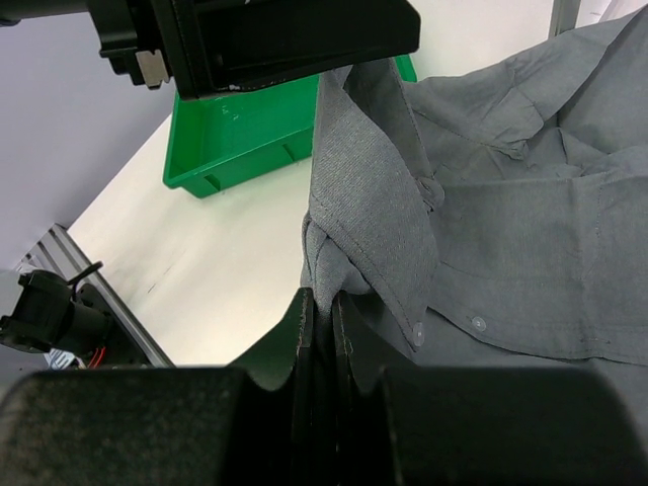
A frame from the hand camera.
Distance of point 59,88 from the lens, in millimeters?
About 648mm.
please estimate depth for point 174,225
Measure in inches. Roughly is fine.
About 24in.
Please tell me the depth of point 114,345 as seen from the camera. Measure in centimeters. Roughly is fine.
About 53cm.
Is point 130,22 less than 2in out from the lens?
Nope.
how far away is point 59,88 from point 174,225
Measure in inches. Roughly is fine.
About 12in.
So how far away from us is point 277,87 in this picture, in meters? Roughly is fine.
About 0.66m.
